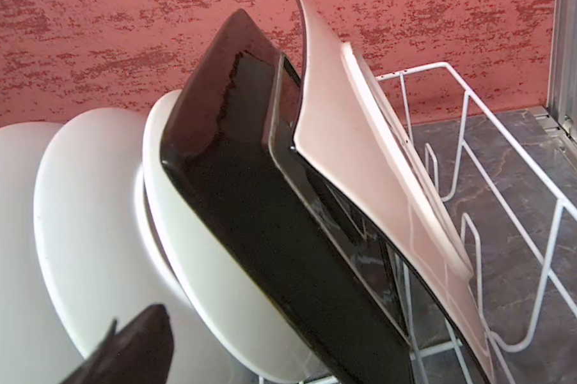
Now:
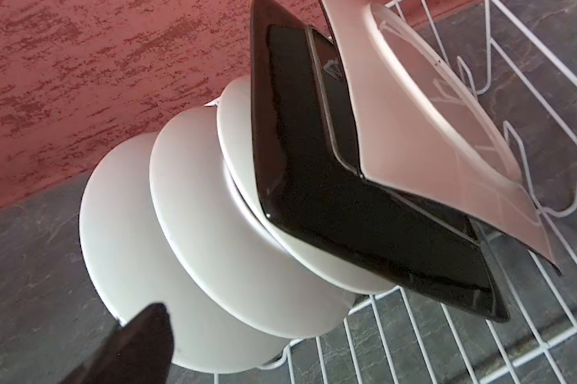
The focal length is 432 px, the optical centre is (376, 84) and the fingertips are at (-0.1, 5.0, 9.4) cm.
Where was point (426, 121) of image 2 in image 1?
[383, 155]
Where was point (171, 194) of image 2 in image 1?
[64, 174]
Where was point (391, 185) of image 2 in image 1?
[330, 180]
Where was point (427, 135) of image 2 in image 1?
[381, 168]
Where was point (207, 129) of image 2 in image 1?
[136, 130]
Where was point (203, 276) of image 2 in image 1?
[58, 278]
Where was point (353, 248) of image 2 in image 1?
[265, 274]
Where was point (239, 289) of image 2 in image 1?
[96, 310]
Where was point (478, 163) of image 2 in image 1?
[433, 224]
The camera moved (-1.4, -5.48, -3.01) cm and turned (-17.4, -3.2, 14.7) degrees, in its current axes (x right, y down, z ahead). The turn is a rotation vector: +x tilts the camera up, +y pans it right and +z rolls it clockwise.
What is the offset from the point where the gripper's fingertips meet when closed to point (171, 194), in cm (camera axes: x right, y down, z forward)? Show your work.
Same point in image 1: (64, 174)
Lens distortion: small
With the camera's turn undone = (64, 174) rotated by (17.4, 3.2, -14.7) degrees = (125, 109)
Parallax in y = 109 − 194 = -85 px
Pixels from centre = 109 − 84 = 25 px
Depth = (focal length × move down − pixels from centre × move ahead) ÷ parallax = (432 × (-5.48) − 25 × (-3.01)) ÷ (-85) = (-2367.36 − (-75.25)) ÷ (-85) = -2292.11 ÷ (-85) = 27.0 cm
Right of the camera ≈ -12.8 cm
Down from the camera ≈ 6.4 cm
From the fingertips = (right, down, depth) − fingertips = (-12.8, 6.4, 27.0) − (-0.1, 5.0, 9.4) = (-12.7, 1.4, 17.6) cm
If I closed now, would that point be between the fingertips? no
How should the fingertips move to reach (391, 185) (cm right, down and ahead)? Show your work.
Same point in image 1: (330, 180)
Lens distortion: small
With the camera's turn undone = (330, 180) rotated by (17.4, 3.2, -14.7) degrees = (364, 54)
Parallax in y = 54 − 185 = -131 px
Pixels from centre = 54 − 84 = -30 px
Depth = (focal length × move down − pixels from centre × move ahead) ÷ parallax = (432 × (-5.48) − (-30) × (-3.01)) ÷ (-131) = (-2367.36 − 90.3) ÷ (-131) = -2457.66 ÷ (-131) = 18.8 cm
Right of the camera ≈ 0.7 cm
Down from the camera ≈ 4.1 cm
From the fingertips = (right, down, depth) − fingertips = (0.7, 4.1, 18.8) − (-0.1, 5.0, 9.4) = (0.8, -0.9, 9.4) cm
If I closed now, would that point be between the fingertips? no
